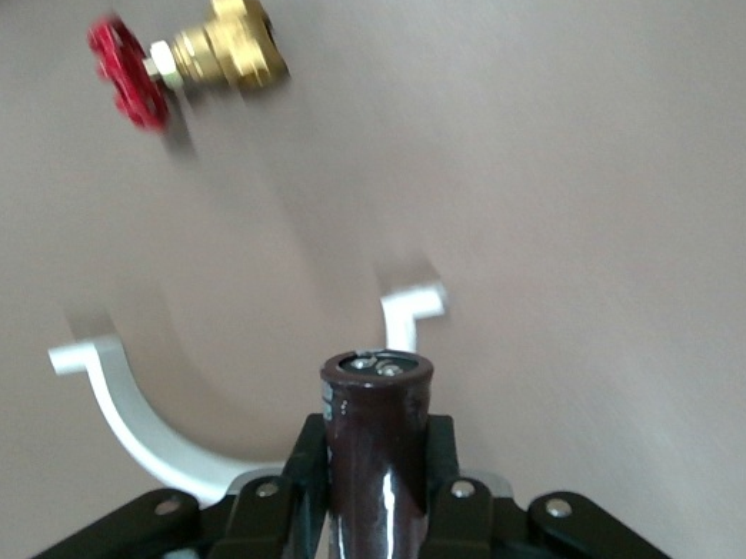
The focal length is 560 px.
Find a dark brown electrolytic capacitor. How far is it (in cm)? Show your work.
Pixel: (376, 461)
Edge pixels: (329, 472), (425, 472)
Span in the image = 425 - 329 = 96 px
Real span ≈ 2.4 cm
Depth = focal length * real span / span in the image = 560 * 2.4 / 96 = 14.0 cm
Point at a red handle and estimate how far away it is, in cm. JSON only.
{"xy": [129, 72], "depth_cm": 23.6}
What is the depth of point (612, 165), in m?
0.25
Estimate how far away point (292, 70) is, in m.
0.27
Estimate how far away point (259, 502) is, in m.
0.11
